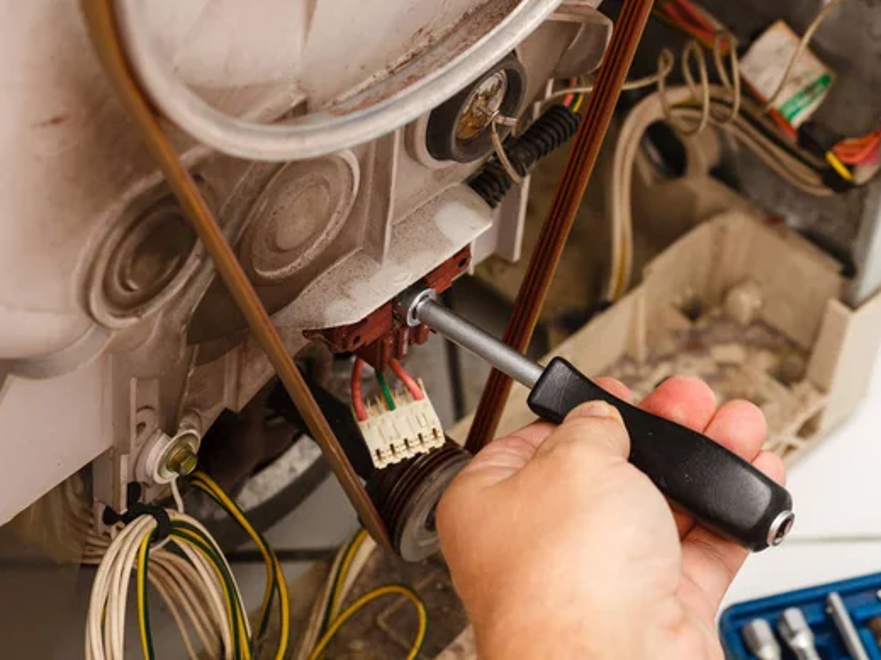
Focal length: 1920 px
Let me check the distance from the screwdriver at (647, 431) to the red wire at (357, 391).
137 mm.
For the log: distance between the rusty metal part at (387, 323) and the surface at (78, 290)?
162 mm.
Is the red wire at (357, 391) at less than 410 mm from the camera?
No.
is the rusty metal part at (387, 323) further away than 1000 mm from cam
No.
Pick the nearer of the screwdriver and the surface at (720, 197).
The screwdriver.
